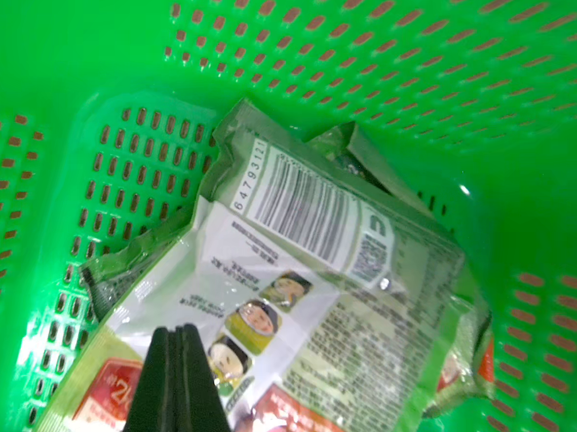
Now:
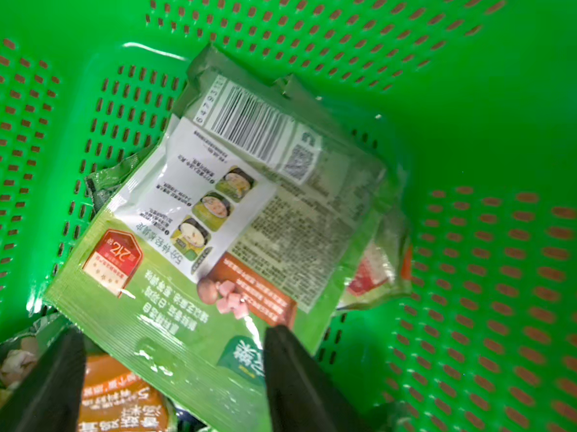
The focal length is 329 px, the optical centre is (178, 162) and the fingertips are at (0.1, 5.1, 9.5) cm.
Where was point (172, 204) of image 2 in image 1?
[199, 318]
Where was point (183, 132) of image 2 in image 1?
[217, 223]
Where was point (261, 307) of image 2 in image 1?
out of view
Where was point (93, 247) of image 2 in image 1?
[86, 389]
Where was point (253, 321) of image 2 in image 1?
out of view
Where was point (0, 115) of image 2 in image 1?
out of view
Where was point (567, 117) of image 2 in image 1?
out of view
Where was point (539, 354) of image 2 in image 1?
out of view
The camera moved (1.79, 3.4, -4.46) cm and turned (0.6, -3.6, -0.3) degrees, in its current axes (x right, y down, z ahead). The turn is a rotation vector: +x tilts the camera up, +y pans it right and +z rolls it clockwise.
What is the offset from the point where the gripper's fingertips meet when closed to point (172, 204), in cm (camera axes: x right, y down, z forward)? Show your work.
Same point in image 1: (199, 318)
Lens distortion: small
With the camera's turn undone = (199, 318) rotated by (-0.6, 3.6, 0.3) degrees = (219, 323)
Parallax in y = 323 − 204 = 119 px
Pixels from centre = 323 − 162 = 161 px
Depth = (focal length × move down − pixels from centre × move ahead) ÷ parallax = (329 × 3.4 − 161 × (-4.46)) ÷ 119 = (1118.6 − (-718.06)) ÷ 119 = 1836.66 ÷ 119 = 15.4 cm
Right of the camera ≈ -0.3 cm
Down from the camera ≈ 1.8 cm
From the fingertips = (right, down, depth) − fingertips = (-0.3, 1.8, 15.4) − (0.1, 5.1, 9.5) = (-0.4, -3.3, 5.9) cm
If I closed now, would that point be between the fingertips? no
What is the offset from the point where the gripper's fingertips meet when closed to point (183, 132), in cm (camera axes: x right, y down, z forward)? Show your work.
Same point in image 1: (217, 223)
Lens distortion: small
With the camera's turn undone = (217, 223) rotated by (-0.6, 3.6, 0.3) degrees = (238, 227)
Parallax in y = 227 − 132 = 95 px
Pixels from centre = 227 − 162 = 65 px
Depth = (focal length × move down − pixels from centre × move ahead) ÷ parallax = (329 × 3.4 − 65 × (-4.46)) ÷ 95 = (1118.6 − (-289.9)) ÷ 95 = 1408.5 ÷ 95 = 14.8 cm
Right of the camera = (x − centre x) × depth ÷ focal length = (183 − 178) × 14.8 ÷ 329 = 0.2 cm
Down from the camera = (y − centre y) × depth ÷ focal length = (132 − 162) × 14.8 ÷ 329 = -1.3 cm
From the fingertips = (right, down, depth) − fingertips = (0.2, -1.3, 14.8) − (0.1, 5.1, 9.5) = (0.1, -6.4, 5.3) cm
If I closed now, would that point be between the fingertips? no
